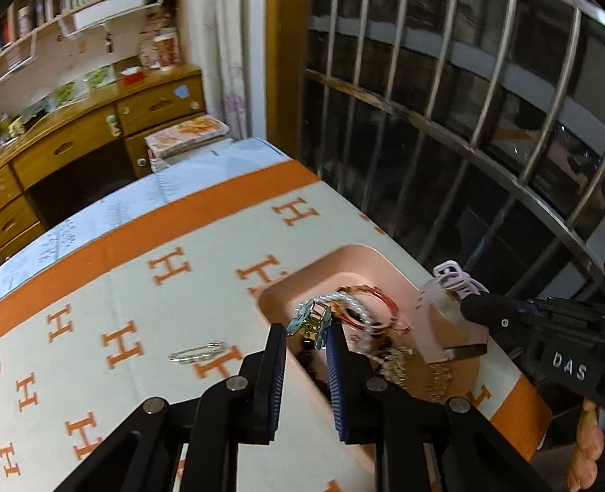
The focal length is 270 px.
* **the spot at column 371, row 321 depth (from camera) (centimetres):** 22
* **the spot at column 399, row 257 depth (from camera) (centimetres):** 31
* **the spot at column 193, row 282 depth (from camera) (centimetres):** 28
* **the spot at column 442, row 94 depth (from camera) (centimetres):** 43
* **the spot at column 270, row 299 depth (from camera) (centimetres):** 24
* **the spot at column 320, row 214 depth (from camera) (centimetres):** 36
